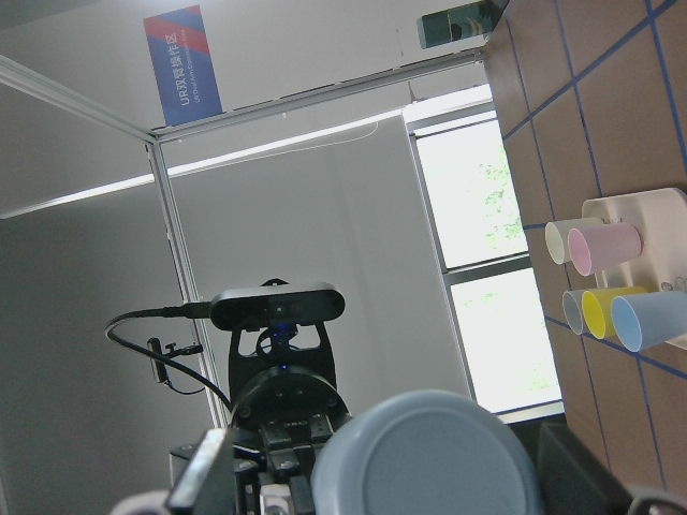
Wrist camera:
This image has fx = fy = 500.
[request] How wide does the cup at pixel (x=599, y=247) measure?
[reply] about 6.3 centimetres
[request] How far from the camera would you say the cup at pixel (x=599, y=247) is?
[reply] about 73.1 centimetres
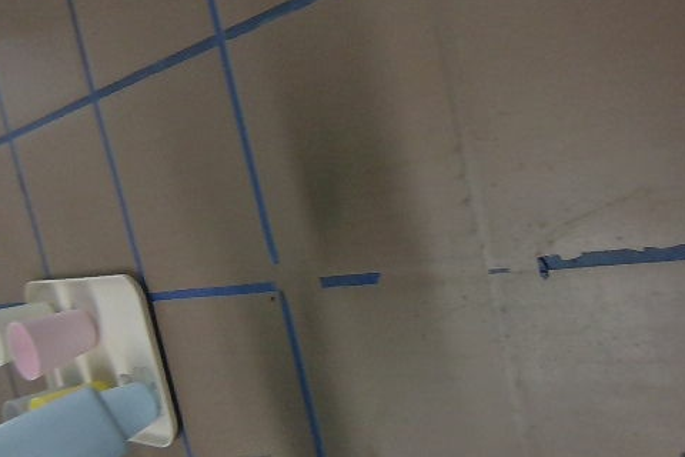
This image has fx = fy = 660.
[request] How far from the camera would you say the cup at pixel (x=43, y=344) is?
[reply] about 80.2 centimetres
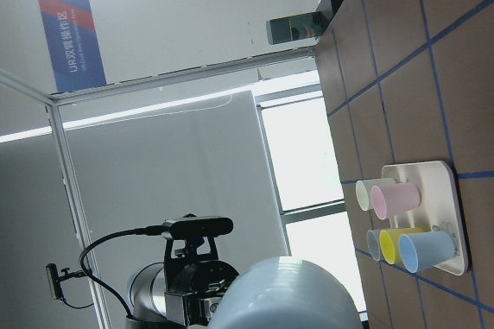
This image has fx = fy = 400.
[request] How far from the camera would you say the cup at pixel (x=426, y=249) is?
[reply] about 74.4 centimetres
